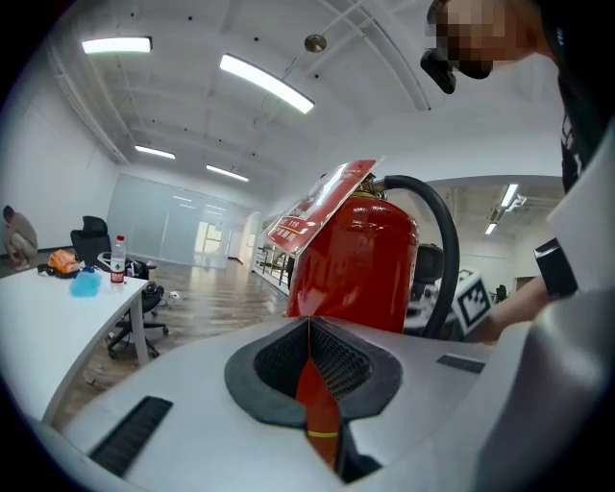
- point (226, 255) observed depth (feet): 15
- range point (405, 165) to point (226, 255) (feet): 17
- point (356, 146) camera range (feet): 8
